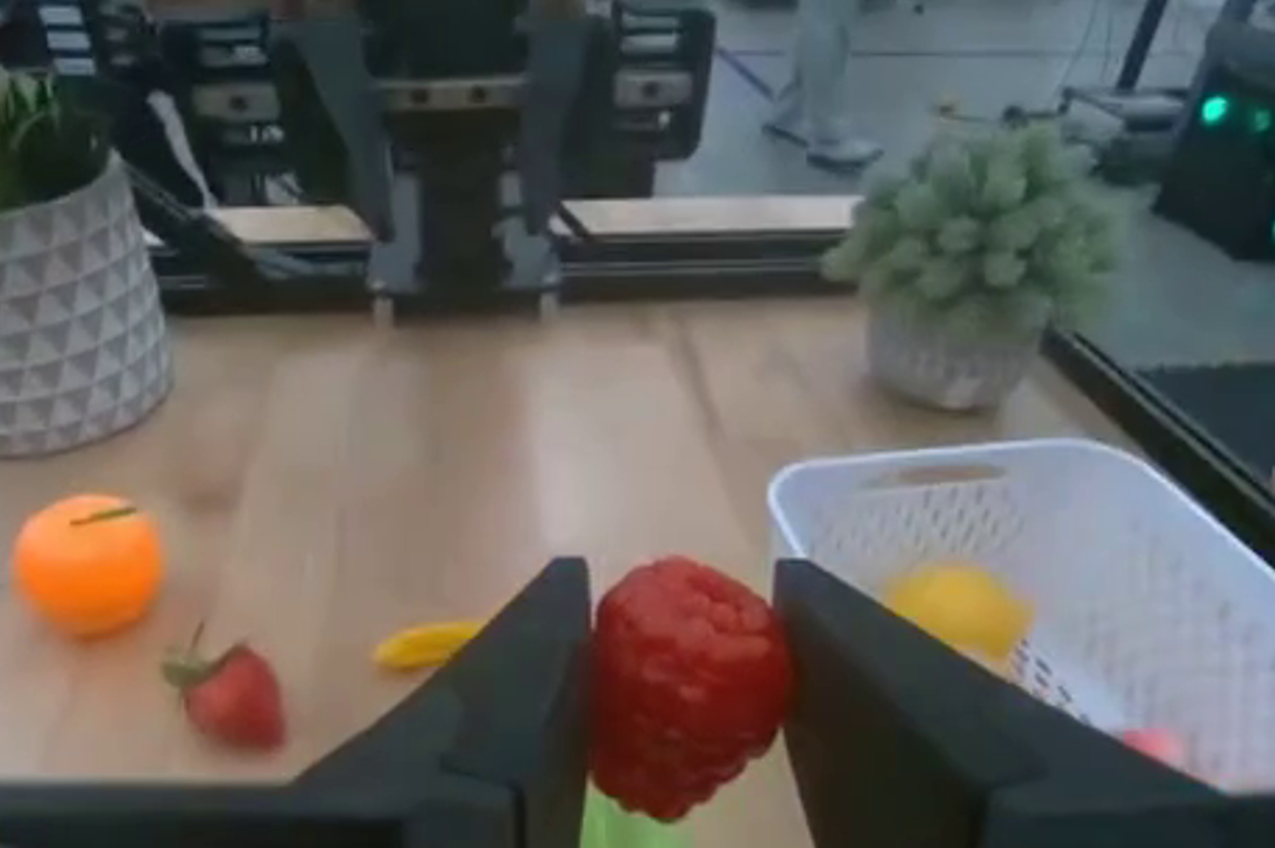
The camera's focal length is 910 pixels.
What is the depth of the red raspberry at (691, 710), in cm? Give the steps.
Actual size ≈ 2.6 cm
Edges: (691, 562), (691, 807)
Apparent size = 807 − 562 = 245 px
Distance = focal length × actual size / apparent size = 910 × 2.6 / 245 = 9.7 cm
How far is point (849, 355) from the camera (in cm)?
57.0
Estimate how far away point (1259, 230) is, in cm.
291.4
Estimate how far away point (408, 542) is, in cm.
41.6
